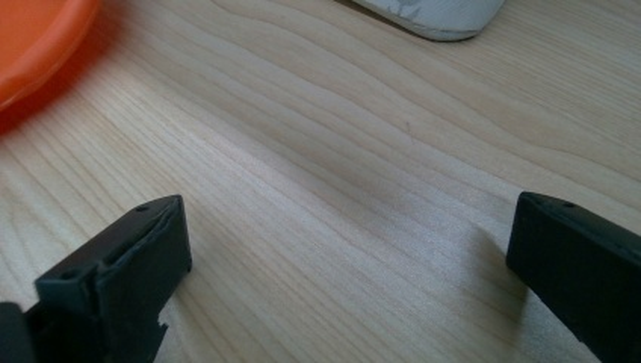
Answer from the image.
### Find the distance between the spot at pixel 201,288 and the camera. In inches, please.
Approx. 3.7 in.

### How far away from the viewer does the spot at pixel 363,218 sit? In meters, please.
Approx. 0.103 m.

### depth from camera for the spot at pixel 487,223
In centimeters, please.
Approx. 10.2 cm.

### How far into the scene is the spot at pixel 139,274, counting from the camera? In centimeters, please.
Approx. 6.2 cm.

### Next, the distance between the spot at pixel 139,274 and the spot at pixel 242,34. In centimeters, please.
Approx. 11.2 cm.

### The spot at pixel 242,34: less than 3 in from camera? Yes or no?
No.

